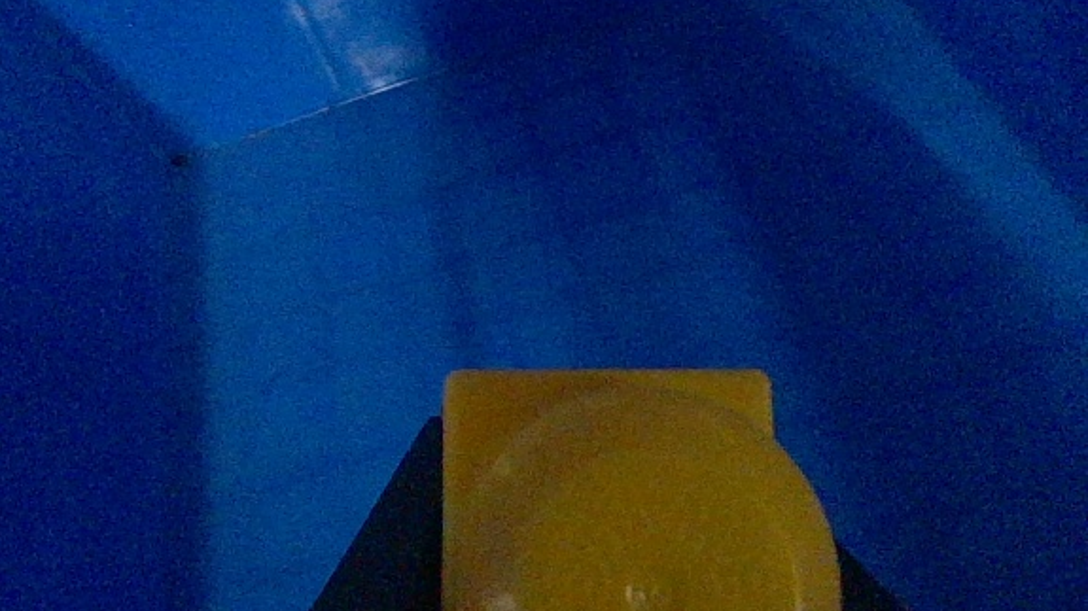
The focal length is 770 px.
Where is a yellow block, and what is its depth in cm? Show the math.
Position in the image: (640, 549)
Edges: (445, 542), (831, 542)
Span in the image = 831 - 445 = 386 px
Actual span ≈ 3.2 cm
Distance from the camera = focal length · actual span / span in the image = 770 · 3.2 / 386 = 6.4 cm
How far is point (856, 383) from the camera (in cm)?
23.8
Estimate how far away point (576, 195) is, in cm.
29.0
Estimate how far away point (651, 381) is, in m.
0.073
